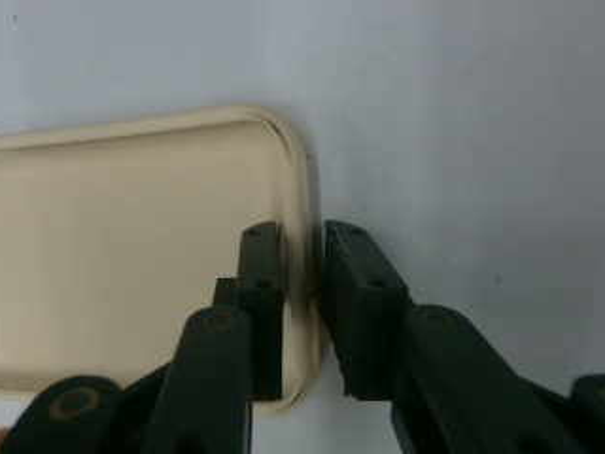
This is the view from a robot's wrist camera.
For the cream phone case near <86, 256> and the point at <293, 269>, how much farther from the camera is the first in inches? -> 1.1
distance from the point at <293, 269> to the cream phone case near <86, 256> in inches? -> 2.8
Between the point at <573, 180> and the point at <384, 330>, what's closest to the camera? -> point at <384, 330>
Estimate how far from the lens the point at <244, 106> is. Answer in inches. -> 4.2
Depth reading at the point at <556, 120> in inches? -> 3.8
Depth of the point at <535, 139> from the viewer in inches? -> 3.8
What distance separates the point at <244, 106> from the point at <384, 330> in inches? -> 2.6
